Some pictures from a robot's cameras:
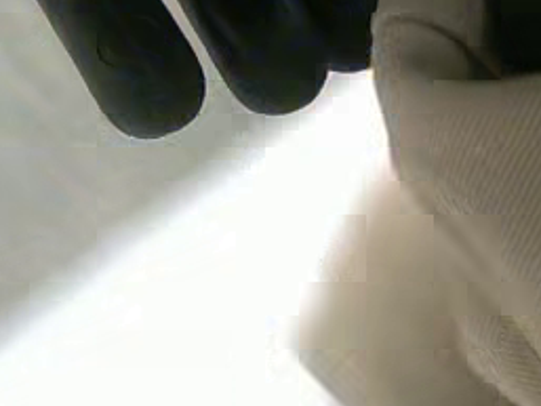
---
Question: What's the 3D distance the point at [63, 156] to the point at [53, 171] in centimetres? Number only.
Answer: 1.4

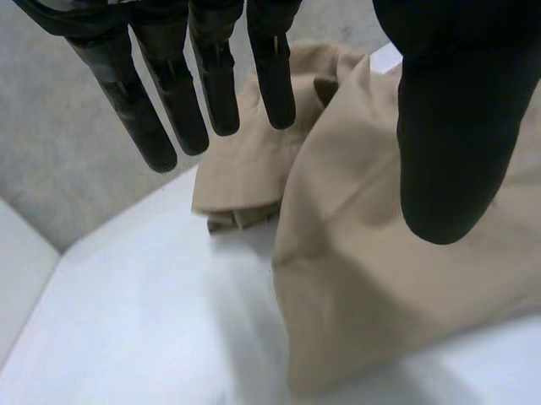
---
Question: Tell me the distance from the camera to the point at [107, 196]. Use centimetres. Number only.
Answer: 68.9

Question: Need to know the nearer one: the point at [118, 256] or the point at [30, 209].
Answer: point at [118, 256]

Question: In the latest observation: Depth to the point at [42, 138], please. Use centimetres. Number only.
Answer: 61.8

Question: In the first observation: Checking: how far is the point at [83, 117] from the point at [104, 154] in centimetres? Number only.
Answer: 3.4

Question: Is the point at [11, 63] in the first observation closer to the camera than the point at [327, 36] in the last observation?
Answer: yes

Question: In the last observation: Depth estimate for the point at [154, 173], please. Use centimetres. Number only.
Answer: 70.6

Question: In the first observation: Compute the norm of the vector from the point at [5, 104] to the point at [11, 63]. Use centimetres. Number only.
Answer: 3.0

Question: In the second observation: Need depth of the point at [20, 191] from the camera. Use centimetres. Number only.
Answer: 63.5

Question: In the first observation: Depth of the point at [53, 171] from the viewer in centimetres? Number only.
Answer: 66.1

